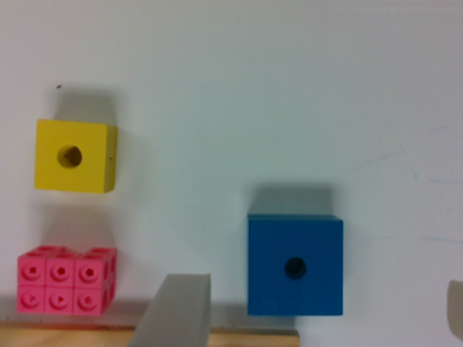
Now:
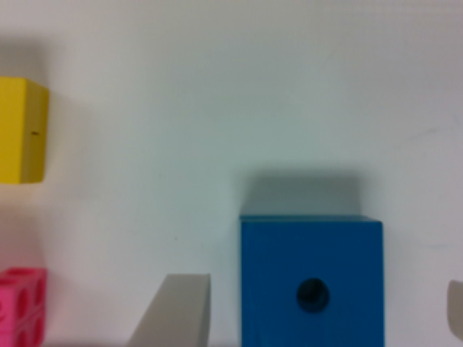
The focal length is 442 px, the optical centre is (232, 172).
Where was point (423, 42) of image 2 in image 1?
[359, 114]
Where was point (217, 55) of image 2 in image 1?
[234, 121]
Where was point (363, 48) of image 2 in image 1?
[323, 117]
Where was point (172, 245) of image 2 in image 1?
[205, 234]
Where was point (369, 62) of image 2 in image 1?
[326, 126]
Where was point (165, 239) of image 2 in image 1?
[201, 231]
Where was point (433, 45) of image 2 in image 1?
[366, 115]
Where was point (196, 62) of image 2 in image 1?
[221, 125]
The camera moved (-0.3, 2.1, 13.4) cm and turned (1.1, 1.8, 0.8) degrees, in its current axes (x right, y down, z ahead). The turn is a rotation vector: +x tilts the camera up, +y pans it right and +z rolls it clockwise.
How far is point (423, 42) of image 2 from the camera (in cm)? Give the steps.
In image 1: (359, 114)
Lens distortion: small
With the camera's turn undone = (359, 114) rotated by (-1.1, -1.8, -0.8) degrees = (343, 121)
Disparity in x = 343 - 423 = -80 px
Pixels from centre = 343 - 232 = 111 px
Depth = (focal length * move right - pixels from centre * move ahead) / disparity = (442 * (-0.3) - 111 * 13.4) / (-80) = (-132.6 - 1487.4) / (-80) = -1620 / (-80) = 20.2 cm
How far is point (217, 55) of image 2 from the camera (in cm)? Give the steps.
In image 1: (234, 121)
Lens distortion: small
With the camera's turn undone = (234, 121) rotated by (-1.1, -1.8, -0.8) degrees = (219, 130)
Disparity in y = 130 - 55 = 75 px
Pixels from centre = 130 - 172 = -42 px
Depth = (focal length * move down - pixels from centre * move ahead) / disparity = (442 * 2.1 - (-42) * 13.4) / 75 = (928.2 - (-562.8)) / 75 = 1491 / 75 = 19.9 cm
